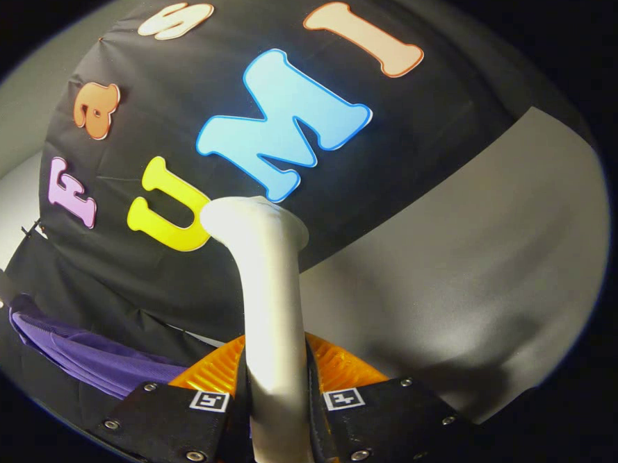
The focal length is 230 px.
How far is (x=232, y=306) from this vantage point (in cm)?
79.2

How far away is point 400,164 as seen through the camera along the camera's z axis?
560 millimetres

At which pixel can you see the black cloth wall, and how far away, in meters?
(434, 132), 0.500 meters

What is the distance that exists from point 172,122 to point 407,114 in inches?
24.38

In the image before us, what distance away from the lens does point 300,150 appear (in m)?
0.544

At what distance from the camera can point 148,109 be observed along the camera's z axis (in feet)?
1.408

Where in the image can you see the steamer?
(268, 313)

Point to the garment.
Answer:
(95, 357)

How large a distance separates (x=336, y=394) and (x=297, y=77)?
61.0 cm

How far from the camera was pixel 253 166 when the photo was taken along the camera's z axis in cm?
56.4

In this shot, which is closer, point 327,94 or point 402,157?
point 327,94

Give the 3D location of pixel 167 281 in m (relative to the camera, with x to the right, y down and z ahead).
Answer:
(-0.536, 0.221, 0.734)

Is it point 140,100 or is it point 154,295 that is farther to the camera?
point 154,295

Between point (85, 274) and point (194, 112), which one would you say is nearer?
point (194, 112)

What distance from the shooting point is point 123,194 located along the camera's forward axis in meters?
0.566

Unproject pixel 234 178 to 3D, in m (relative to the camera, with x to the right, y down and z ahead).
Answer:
(-0.197, -0.168, 0.578)

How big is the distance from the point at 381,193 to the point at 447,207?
1.181 feet

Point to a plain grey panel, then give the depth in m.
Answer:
(470, 277), 0.185 m

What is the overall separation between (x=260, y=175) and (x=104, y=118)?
1.922 ft

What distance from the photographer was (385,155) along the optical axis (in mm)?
547

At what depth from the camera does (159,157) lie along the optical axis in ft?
1.715
